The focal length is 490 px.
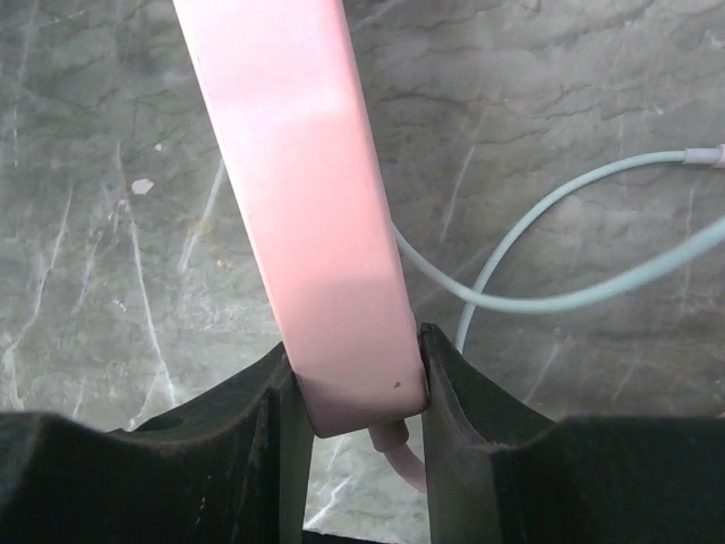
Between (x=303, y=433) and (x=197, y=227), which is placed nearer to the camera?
(x=303, y=433)

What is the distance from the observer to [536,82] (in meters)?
0.14

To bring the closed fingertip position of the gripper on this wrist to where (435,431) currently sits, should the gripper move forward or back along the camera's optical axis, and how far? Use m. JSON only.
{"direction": "back", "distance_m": 0.051}

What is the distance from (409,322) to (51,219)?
0.15 metres

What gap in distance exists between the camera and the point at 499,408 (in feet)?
0.27

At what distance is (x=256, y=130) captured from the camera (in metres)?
0.09

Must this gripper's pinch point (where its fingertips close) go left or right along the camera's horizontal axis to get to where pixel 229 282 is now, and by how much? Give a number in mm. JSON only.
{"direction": "left", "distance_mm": 50}

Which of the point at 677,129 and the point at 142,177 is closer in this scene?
the point at 677,129

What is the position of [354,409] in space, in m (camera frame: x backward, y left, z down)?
(-0.112, 0.002, 0.031)

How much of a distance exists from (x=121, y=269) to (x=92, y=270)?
0.01 metres

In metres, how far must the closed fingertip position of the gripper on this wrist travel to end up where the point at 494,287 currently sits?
0.04

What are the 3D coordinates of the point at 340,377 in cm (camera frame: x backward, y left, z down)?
(-10.9, 0.5, 2.3)

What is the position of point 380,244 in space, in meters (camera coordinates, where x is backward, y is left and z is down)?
(-0.099, -0.004, -0.006)

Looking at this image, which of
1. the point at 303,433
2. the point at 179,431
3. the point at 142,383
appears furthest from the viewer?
the point at 142,383

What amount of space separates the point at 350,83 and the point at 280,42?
1.4cm

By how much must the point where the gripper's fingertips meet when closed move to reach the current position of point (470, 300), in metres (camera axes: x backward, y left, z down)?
(-0.010, -0.033, -0.009)

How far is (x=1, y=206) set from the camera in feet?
0.62

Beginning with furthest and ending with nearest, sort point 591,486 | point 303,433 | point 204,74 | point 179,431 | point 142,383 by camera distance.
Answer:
point 142,383 > point 303,433 > point 204,74 > point 179,431 > point 591,486

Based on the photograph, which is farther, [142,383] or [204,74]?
[142,383]

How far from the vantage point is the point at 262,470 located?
0.264 feet

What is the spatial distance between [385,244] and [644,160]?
3.58 inches

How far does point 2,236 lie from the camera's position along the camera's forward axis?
19.4cm

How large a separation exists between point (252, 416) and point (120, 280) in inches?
5.23

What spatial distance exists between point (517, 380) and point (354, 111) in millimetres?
111

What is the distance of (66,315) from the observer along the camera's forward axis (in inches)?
7.73

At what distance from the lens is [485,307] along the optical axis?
0.16m

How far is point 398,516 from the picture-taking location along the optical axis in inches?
7.29
